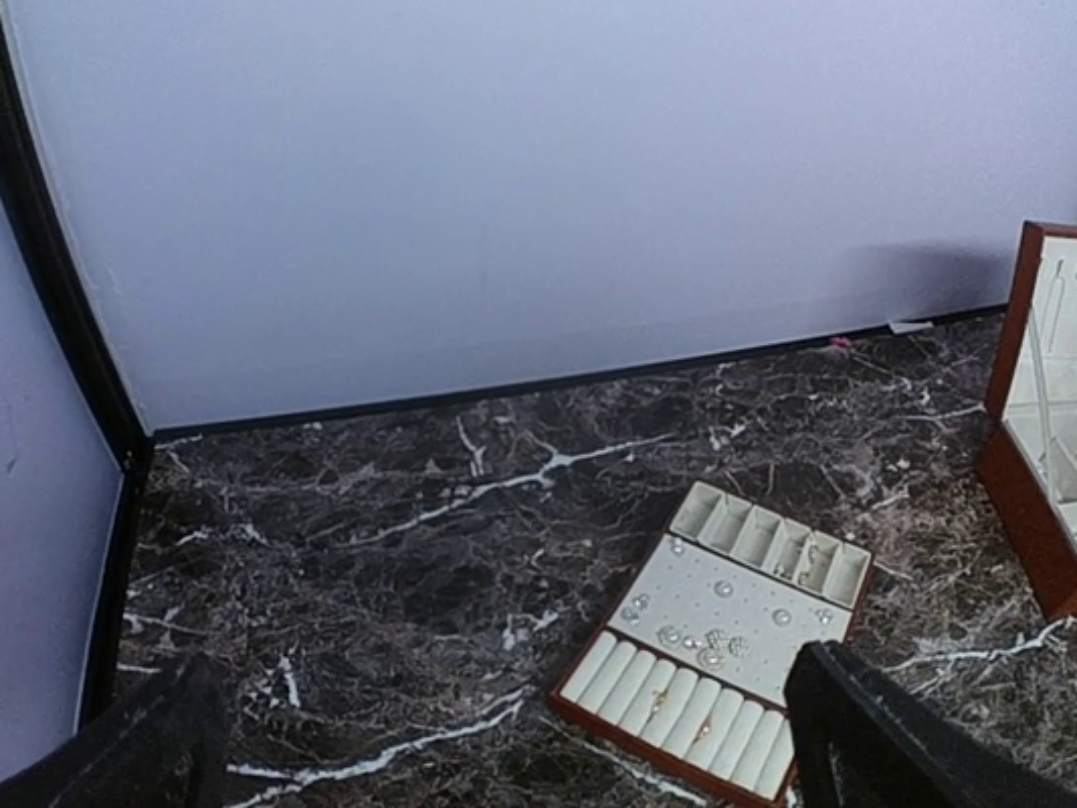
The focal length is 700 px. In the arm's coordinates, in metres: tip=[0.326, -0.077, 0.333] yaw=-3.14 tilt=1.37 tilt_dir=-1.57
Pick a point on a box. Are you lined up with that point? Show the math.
Box: at (679, 679)
Spot straight below the gripper: below the image
Error right in the image ≈ 0.104 m
Error up in the image ≈ 0.140 m
Image right, in the arm's axes = (cos(yaw), sin(yaw)) = (cos(-3.14), sin(-3.14)) = (-1.000, -0.002)
Image up, in the arm's axes = (-sin(yaw), cos(yaw)) = (0.002, -1.000)
Move = error right × image right + error up × image up = 0.104 × (-1.000, -0.002) + 0.140 × (0.002, -1.000) = (-0.104, -0.140) m
Goal = tip + move = (0.326, -0.077) + (-0.104, -0.140) = (0.222, -0.217) m
Distance to move = √((-0.104)² + (-0.140)²) = 0.174 m
Lined up (within 0.02 m)? 0.174 ≥ 0.02, so no
